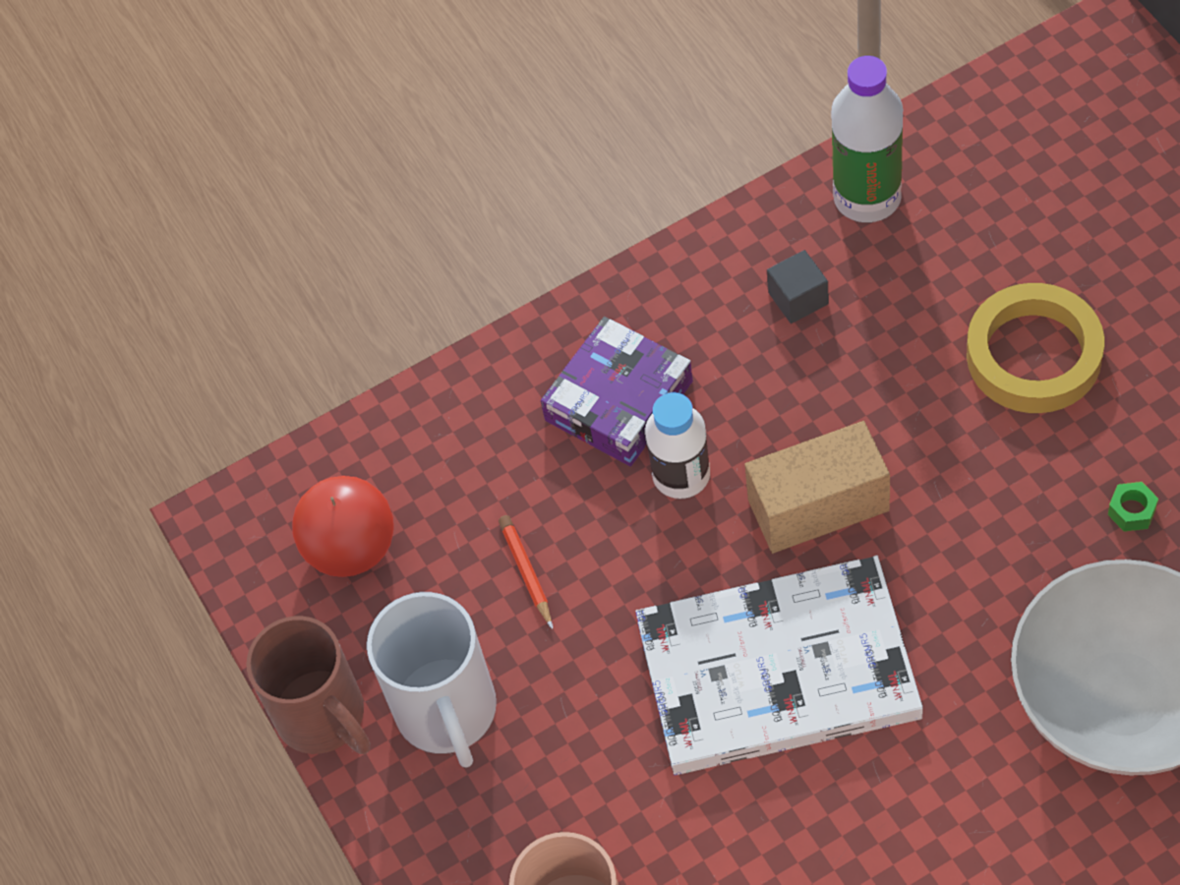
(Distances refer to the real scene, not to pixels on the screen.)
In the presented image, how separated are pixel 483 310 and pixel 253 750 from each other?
25.19 inches

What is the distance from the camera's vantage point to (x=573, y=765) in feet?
6.028

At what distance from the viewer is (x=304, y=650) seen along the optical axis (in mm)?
1858

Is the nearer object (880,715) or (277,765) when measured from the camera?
(880,715)

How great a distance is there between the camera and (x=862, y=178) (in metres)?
1.996

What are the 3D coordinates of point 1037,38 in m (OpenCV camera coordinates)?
(0.385, -0.347, 2.125)

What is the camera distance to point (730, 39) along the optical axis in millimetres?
3293

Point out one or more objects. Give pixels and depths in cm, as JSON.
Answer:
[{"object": "bottle", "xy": [867, 144], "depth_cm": 195.5}, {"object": "mug", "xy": [298, 673], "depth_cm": 188.5}]

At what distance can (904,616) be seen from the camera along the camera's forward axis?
1.871 meters

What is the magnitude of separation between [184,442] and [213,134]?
1.555ft

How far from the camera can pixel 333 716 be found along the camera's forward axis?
1.821 m

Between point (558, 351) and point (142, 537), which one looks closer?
point (558, 351)

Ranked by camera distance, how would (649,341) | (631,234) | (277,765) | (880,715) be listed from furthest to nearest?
1. (631,234)
2. (277,765)
3. (649,341)
4. (880,715)

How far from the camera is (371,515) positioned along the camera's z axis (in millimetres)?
1887

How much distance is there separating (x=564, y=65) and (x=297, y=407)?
609 mm

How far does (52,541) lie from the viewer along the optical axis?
9.894 ft

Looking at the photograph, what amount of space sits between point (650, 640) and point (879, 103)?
45.8 cm

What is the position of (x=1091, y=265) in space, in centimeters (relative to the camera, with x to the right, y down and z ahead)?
(40.7, -14.3, 200.7)
